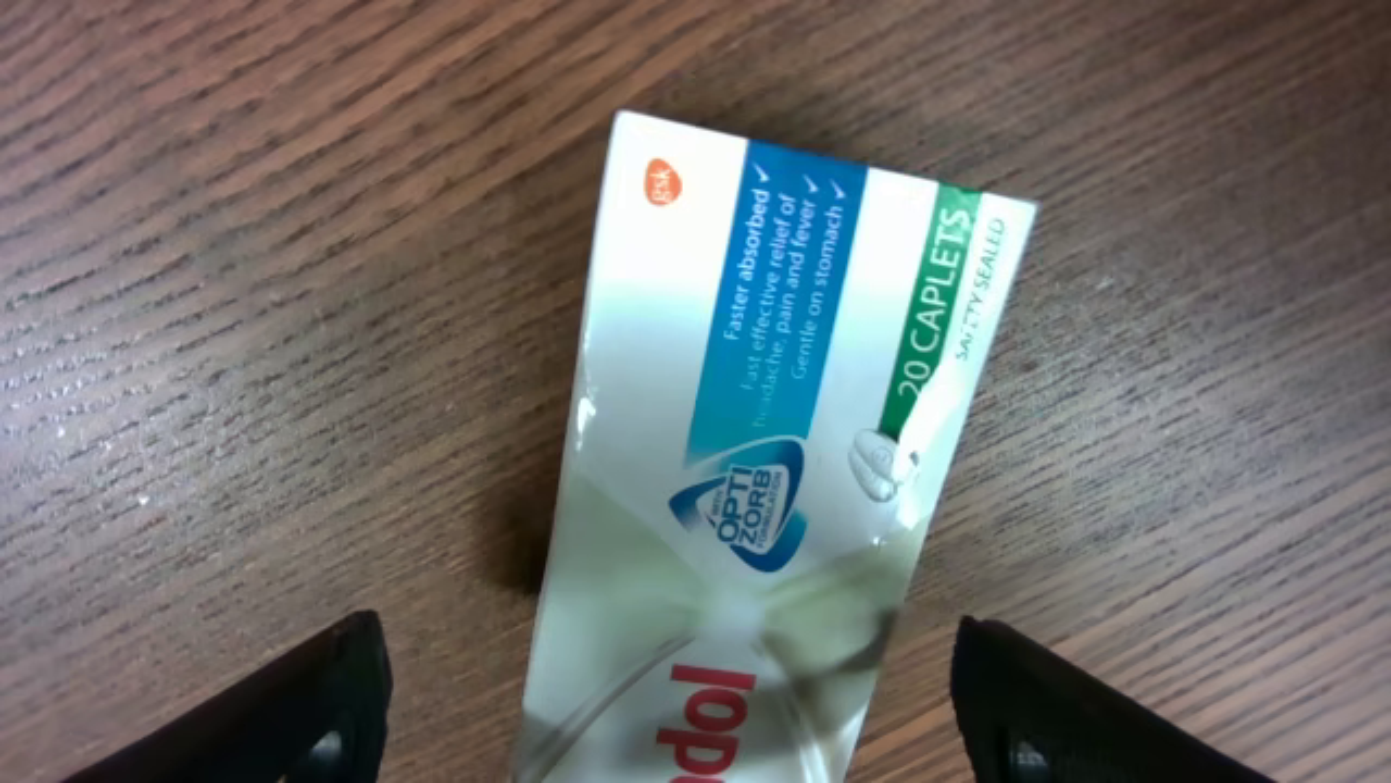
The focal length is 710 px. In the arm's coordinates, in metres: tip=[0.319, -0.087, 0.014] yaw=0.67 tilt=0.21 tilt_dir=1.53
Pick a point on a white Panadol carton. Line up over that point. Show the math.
White Panadol carton: pixel (805, 272)
Spot straight below the gripper: (686, 644)
Error right in the image ≈ 0.013 m
Error up in the image ≈ 0.050 m
Image right, in the arm's axes = (cos(yaw), sin(yaw)) = (cos(0.67), sin(0.67)) = (0.784, 0.621)
Image up, in the arm's axes = (-sin(yaw), cos(yaw)) = (-0.621, 0.784)
Move = error right × image right + error up × image up = 0.013 × (0.784, 0.621) + 0.050 × (-0.621, 0.784) = (-0.021, 0.047) m
Target = tip + move = (0.319, -0.087) + (-0.021, 0.047) = (0.298, -0.040) m
Length of the move = √((-0.021)² + 0.047²) = 0.051 m
Lined up already (within 0.02 m)? 0.051 ≥ 0.02, so no
